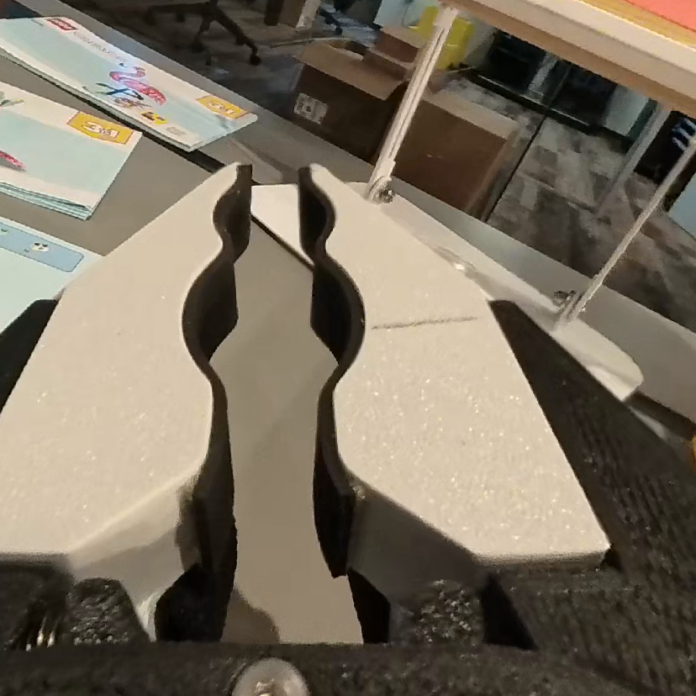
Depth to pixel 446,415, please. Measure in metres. 0.082 m
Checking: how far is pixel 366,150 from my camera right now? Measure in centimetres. 299.3 cm
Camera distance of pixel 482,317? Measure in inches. 3.8 in
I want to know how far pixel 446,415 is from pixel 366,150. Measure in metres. 3.053 m
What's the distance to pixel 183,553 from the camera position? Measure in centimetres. 7.6 cm
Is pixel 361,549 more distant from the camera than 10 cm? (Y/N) N
